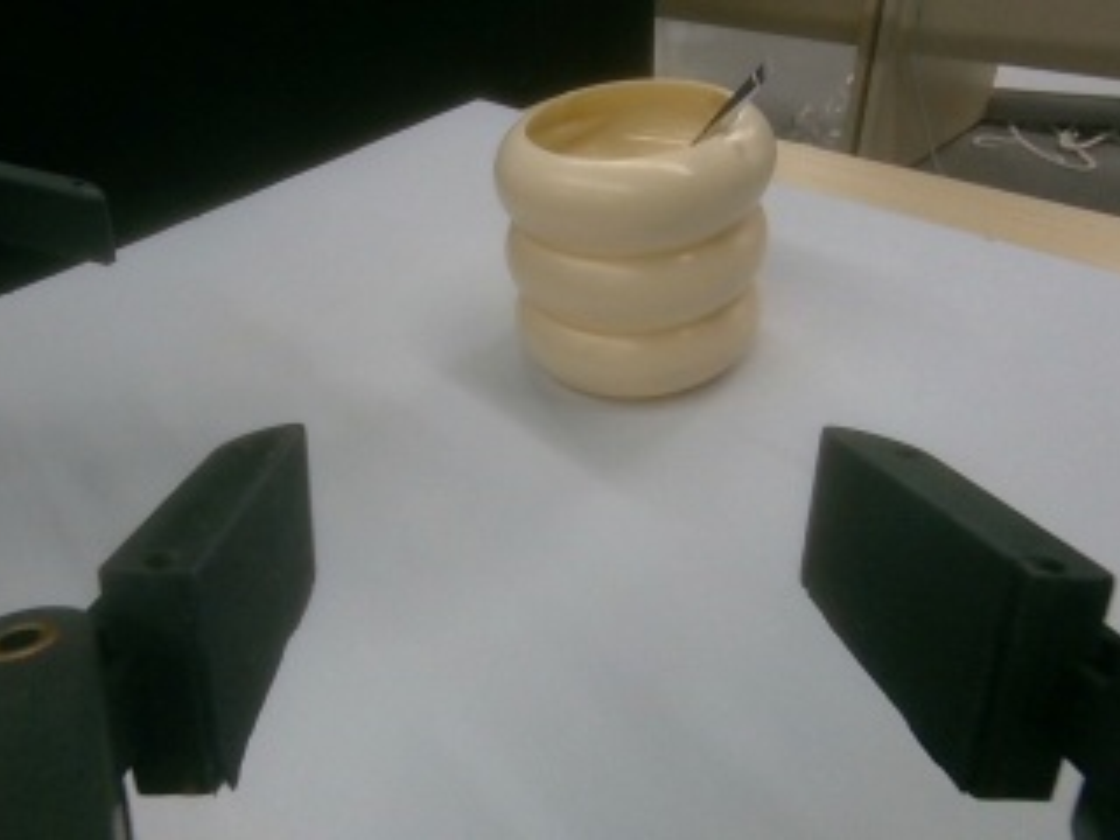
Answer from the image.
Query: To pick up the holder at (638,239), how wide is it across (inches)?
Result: 3.8 in, roughly.
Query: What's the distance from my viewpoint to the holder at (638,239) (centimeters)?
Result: The camera is 26.0 cm from the holder at (638,239).
